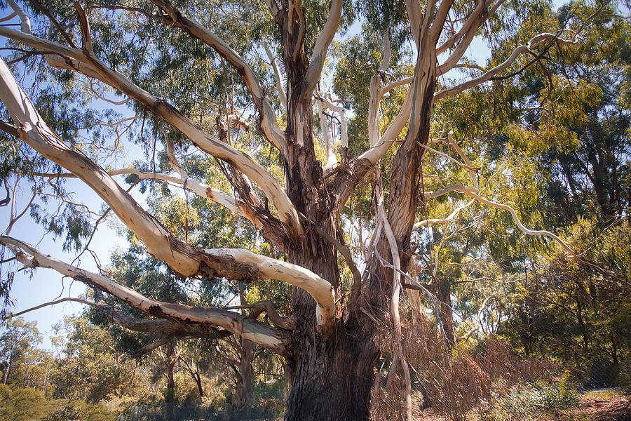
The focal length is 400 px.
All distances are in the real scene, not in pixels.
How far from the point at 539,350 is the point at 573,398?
2.02m

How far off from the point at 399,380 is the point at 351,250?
4.15 m

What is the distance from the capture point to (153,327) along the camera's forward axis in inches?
149

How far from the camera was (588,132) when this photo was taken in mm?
14102

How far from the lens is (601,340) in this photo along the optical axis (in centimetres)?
802

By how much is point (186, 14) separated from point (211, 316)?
204 inches

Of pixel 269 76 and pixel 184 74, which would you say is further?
pixel 269 76

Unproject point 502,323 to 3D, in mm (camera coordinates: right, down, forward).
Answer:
(4549, 2756, 9750)

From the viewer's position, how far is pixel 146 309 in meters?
3.36

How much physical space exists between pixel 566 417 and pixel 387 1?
5.97 metres

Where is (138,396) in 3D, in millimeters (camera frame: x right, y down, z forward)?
(-8081, 8497, 18281)

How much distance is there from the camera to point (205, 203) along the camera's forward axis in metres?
10.6

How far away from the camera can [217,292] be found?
11.1 meters

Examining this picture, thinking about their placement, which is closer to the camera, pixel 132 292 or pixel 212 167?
pixel 132 292

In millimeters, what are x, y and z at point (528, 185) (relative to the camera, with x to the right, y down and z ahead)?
(3825, -447, 7199)

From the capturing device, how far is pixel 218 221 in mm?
9875

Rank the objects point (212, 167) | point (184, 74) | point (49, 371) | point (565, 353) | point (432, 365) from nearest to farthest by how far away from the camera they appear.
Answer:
point (432, 365)
point (184, 74)
point (565, 353)
point (212, 167)
point (49, 371)

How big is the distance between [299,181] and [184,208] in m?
6.21

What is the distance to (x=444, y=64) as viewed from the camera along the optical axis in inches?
183

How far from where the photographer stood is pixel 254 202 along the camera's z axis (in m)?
4.26

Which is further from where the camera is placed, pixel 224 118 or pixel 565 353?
pixel 565 353

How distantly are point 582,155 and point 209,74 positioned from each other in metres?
14.3

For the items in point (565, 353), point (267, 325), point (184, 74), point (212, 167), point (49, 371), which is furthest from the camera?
point (49, 371)
